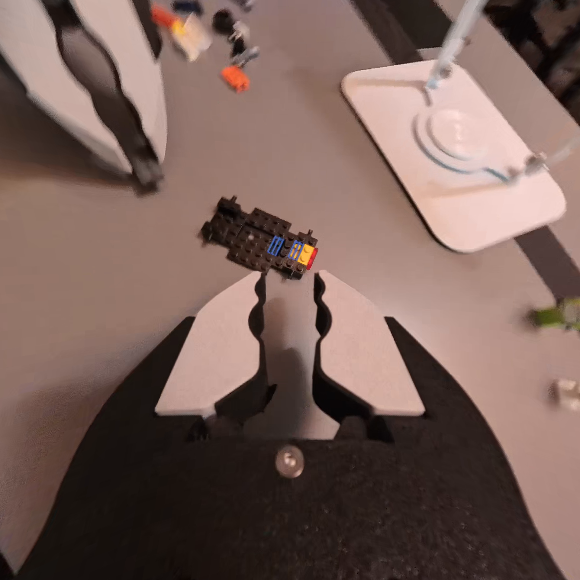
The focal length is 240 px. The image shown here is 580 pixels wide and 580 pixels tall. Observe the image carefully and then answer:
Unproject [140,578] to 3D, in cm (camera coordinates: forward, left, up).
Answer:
(3.6, 2.2, -4.3)

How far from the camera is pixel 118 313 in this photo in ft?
0.52

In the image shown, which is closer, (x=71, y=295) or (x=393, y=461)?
(x=393, y=461)

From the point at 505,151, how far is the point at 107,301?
0.39 meters

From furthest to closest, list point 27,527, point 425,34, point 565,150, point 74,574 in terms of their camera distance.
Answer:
1. point 425,34
2. point 565,150
3. point 27,527
4. point 74,574

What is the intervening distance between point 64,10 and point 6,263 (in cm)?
15.3

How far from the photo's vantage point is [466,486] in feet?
0.16

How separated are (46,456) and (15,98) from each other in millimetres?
271

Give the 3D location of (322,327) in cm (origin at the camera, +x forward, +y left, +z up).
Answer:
(10.4, -1.4, -1.6)

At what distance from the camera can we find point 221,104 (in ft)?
0.75

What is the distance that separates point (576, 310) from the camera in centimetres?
18.1

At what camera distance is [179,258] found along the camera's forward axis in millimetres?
177

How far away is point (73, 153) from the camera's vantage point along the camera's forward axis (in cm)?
19.1

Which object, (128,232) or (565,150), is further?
(565,150)

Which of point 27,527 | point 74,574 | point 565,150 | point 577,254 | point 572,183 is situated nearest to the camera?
point 74,574

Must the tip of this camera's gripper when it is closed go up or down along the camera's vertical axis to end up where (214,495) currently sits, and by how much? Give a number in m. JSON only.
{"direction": "down", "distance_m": 0.046}

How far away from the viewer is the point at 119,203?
7.21 inches

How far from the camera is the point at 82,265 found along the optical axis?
0.17 m

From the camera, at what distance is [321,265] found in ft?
0.63

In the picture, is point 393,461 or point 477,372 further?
point 477,372

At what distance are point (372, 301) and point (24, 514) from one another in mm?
234

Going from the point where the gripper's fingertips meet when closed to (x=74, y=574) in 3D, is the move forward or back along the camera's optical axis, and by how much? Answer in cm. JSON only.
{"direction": "back", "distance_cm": 10.7}

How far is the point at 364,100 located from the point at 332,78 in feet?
0.15

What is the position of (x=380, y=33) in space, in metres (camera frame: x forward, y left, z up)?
(0.299, -0.111, 0.316)

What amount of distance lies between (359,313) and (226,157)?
18.7 cm

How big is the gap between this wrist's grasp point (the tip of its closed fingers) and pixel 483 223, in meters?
0.20

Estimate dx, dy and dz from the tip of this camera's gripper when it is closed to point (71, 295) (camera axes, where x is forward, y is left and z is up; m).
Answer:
(0.014, 0.142, -0.012)
